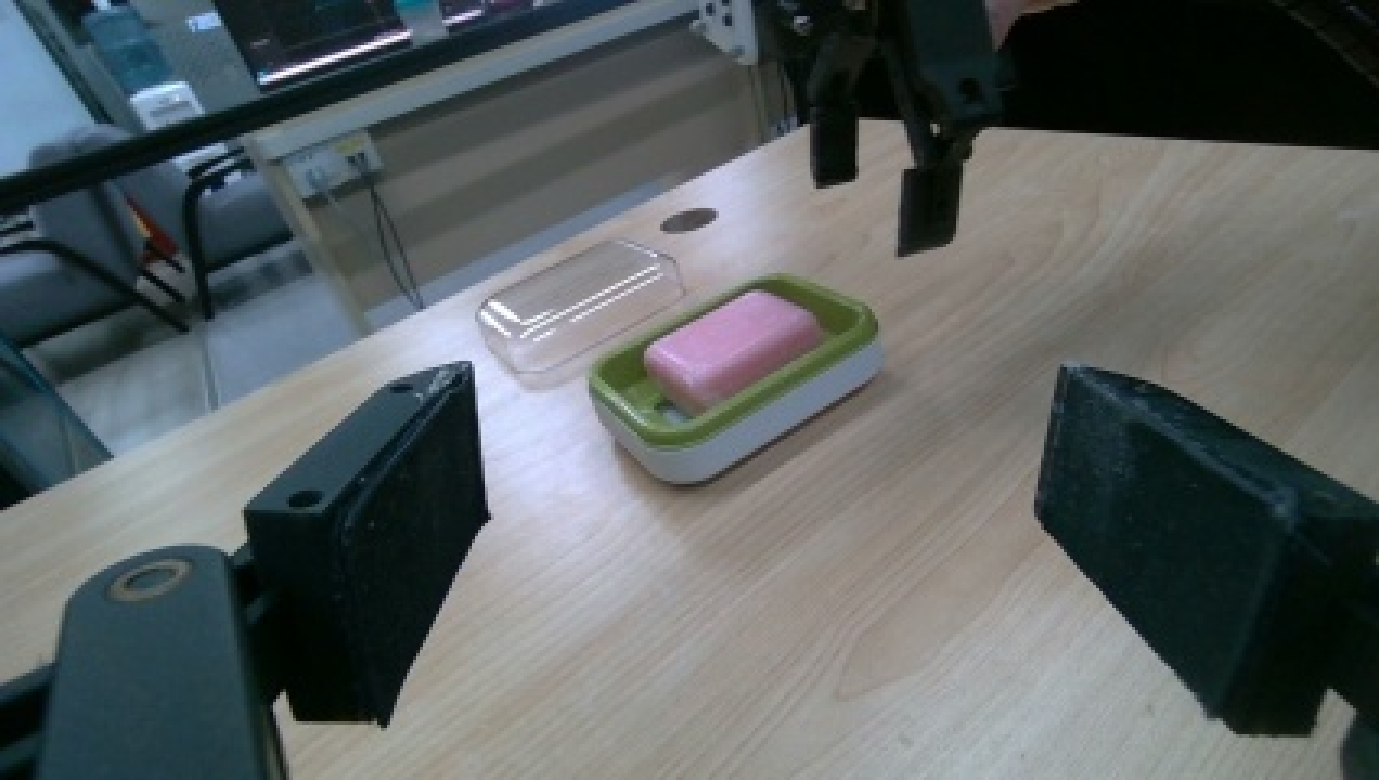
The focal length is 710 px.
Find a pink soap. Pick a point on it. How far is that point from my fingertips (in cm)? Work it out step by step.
Where the fingertips would meet: at (752, 402), depth ≈ 11.2 cm
Pink soap: at (733, 342), depth ≈ 33.6 cm
Forward = object depth - fingertip depth = 33.6 - 11.2 = 22.4 cm
Right of the fingertips ≈ 1.1 cm
Down from the fingertips ≈ -2.5 cm
Distance = √(forward² + right² + down²) = √(22.4² + 1.1² + (-2.5)²) = 22.6 cm
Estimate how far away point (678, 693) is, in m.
0.241
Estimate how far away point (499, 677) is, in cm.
26.3
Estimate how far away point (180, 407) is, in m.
1.967
